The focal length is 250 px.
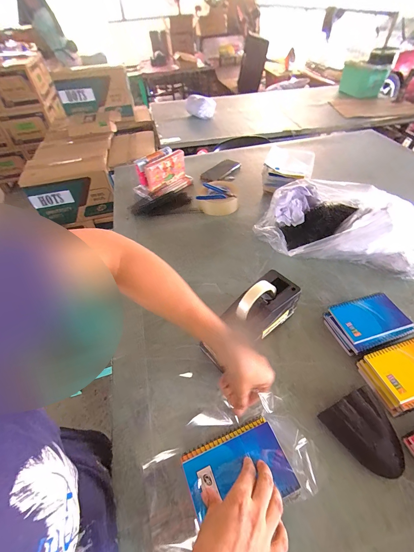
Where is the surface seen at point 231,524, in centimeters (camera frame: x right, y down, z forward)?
(2.4, 23.7, 24.0)

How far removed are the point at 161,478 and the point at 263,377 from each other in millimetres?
218

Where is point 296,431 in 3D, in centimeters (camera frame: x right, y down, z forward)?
(14.1, 24.6, 39.8)

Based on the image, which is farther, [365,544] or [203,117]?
[203,117]

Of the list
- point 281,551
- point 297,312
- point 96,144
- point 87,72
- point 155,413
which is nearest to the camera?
point 281,551

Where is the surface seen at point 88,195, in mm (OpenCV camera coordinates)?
(-717, -487, 1520)

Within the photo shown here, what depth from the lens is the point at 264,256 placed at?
66.6 centimetres

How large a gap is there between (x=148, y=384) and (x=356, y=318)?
42.2 cm

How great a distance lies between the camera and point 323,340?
0.508 m

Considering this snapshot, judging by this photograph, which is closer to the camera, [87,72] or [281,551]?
[281,551]

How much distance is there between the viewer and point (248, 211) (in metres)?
0.841

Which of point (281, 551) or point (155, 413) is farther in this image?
point (155, 413)

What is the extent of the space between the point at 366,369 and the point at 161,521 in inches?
15.88

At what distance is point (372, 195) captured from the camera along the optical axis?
24.94 inches

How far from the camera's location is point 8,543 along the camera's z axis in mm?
170

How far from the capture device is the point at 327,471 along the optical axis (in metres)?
0.362

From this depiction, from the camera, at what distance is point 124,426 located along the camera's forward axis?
1.398 ft

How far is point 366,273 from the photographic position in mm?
631

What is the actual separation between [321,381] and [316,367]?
0.027 meters

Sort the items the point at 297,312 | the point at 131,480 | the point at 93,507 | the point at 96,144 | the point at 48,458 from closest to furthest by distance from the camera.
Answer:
the point at 48,458 → the point at 93,507 → the point at 131,480 → the point at 297,312 → the point at 96,144

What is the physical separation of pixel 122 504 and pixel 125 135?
6.985ft

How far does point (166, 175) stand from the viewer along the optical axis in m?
0.906

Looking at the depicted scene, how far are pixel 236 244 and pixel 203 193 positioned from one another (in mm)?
260
